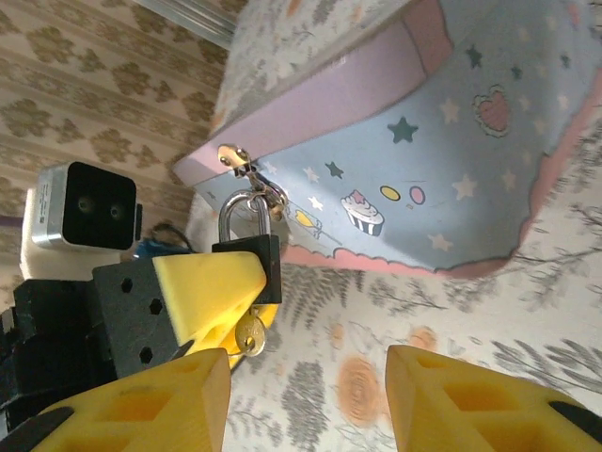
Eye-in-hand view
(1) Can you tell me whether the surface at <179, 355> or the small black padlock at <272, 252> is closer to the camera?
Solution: the surface at <179, 355>
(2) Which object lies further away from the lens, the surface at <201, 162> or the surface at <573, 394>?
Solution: the surface at <201, 162>
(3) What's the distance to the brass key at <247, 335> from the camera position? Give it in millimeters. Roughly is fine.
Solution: roughly 151 mm
